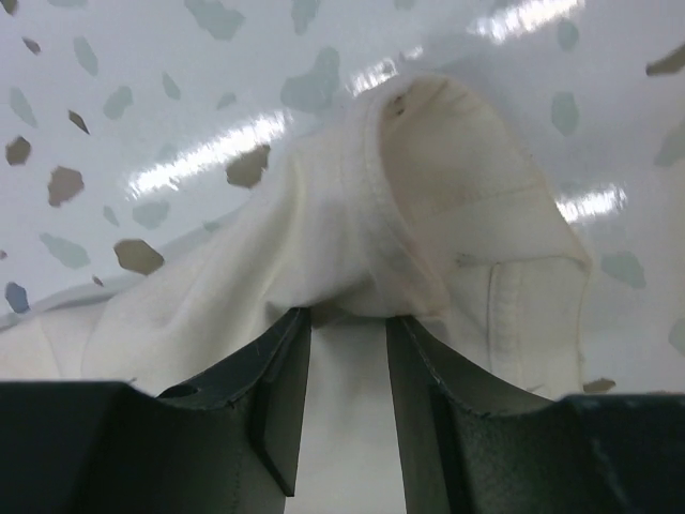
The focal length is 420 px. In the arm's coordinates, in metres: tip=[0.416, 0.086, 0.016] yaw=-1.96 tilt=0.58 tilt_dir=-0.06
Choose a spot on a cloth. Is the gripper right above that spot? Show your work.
Cloth: pixel (412, 208)
Going straight down, the gripper lands at: (347, 314)
Offset right in the image ≈ 0.022 m
Offset up in the image ≈ 0.039 m
Image right, in the arm's axes = (cos(yaw), sin(yaw)) = (cos(-1.96), sin(-1.96)) = (-0.379, -0.925)
Image up, in the arm's axes = (-sin(yaw), cos(yaw)) = (0.925, -0.379)
Move = offset right × image right + offset up × image up = 0.022 × (-0.379, -0.925) + 0.039 × (0.925, -0.379) = (0.028, -0.035) m
Target = tip + move = (0.416, 0.086) + (0.028, -0.035) = (0.444, 0.051) m
Distance to move = √(0.028² + (-0.035)²) = 0.045 m
Lined up (within 0.02 m)? 0.045 ≥ 0.02, so no
